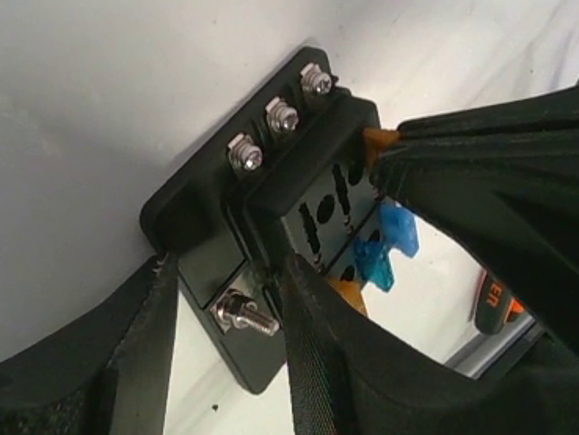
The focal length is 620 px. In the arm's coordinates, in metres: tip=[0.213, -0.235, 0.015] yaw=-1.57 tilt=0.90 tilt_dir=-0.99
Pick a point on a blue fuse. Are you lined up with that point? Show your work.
Blue fuse: at (374, 266)
Going straight down, the gripper lands at: (202, 259)
Offset right in the picture ≈ 0.049 m
Offset up in the picture ≈ -0.016 m
Picture right, in the arm's axes = (cos(yaw), sin(yaw)) = (cos(-1.57), sin(-1.57)) = (0.001, -1.000)
Picture up, in the arm's axes = (-sin(yaw), cos(yaw)) = (1.000, 0.001)
Move = offset right × picture right + offset up × picture up = 0.049 × (0.001, -1.000) + (-0.016) × (1.000, 0.001) = (-0.016, -0.049) m
Goal = tip + move = (0.213, -0.235) + (-0.016, -0.049) = (0.197, -0.284) m
Distance to move = √((-0.016)² + (-0.049)²) = 0.052 m
Lined up (within 0.02 m)? 0.052 ≥ 0.02, so no
